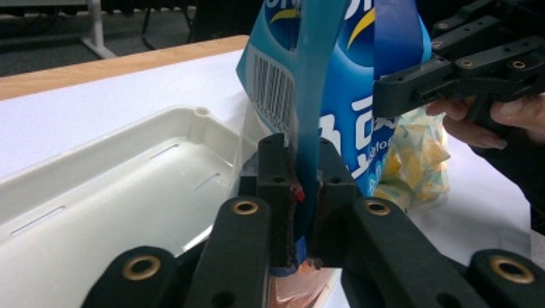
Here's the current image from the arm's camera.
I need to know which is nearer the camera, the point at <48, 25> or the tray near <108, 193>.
The tray near <108, 193>.
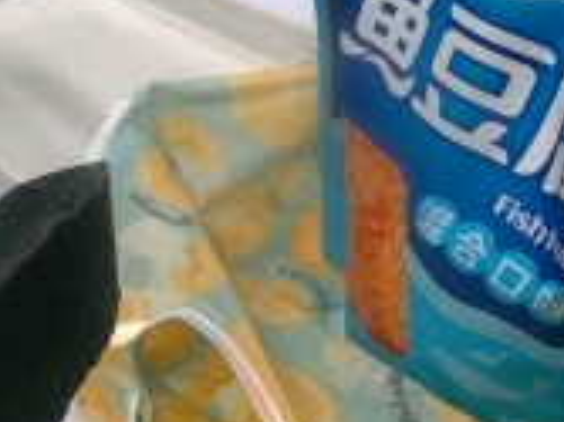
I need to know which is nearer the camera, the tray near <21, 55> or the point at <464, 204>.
The point at <464, 204>.
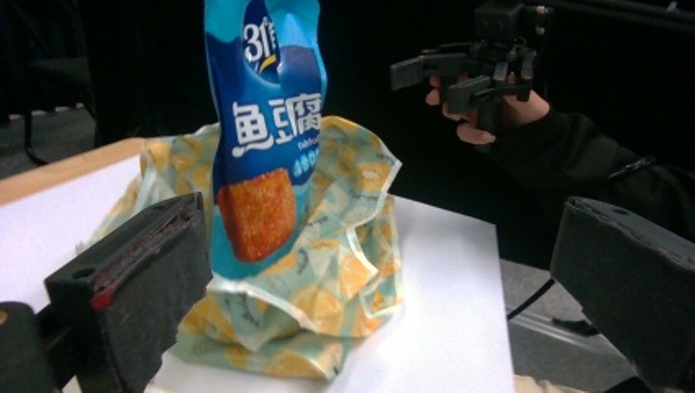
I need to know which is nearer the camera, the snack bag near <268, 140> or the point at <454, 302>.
The snack bag near <268, 140>.
